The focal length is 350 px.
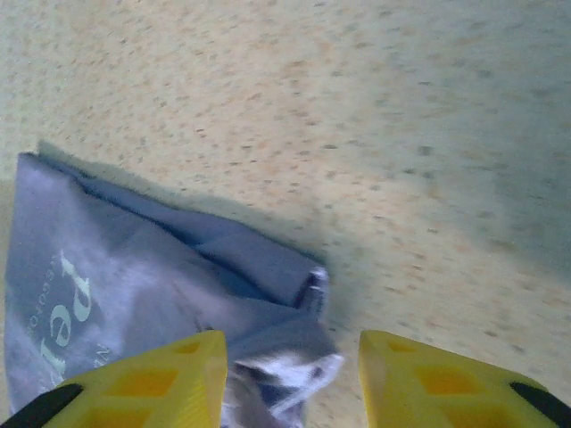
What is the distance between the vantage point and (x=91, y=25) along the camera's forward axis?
0.789 feet

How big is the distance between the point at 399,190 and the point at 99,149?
21.5cm

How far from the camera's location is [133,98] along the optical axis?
0.720 ft

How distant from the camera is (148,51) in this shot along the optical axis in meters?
0.21

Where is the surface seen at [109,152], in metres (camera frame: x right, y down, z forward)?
(-0.123, -0.045, 0.240)

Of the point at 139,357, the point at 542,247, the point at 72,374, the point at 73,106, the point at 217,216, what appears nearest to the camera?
the point at 139,357

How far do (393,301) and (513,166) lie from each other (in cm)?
6.3

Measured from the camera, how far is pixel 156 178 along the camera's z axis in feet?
0.70

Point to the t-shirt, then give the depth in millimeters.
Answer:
(135, 268), 178 millimeters

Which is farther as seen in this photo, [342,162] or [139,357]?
[342,162]

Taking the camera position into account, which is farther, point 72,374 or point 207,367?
point 72,374

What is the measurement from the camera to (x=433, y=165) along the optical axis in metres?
0.12

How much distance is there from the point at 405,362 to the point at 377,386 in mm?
11

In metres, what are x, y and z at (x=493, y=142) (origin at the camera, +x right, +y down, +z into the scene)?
(0.066, -0.024, 0.111)

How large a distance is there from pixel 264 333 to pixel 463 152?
93mm

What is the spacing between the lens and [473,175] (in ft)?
0.38

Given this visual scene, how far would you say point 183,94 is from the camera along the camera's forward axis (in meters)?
0.19

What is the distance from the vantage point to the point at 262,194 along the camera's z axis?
0.17 metres
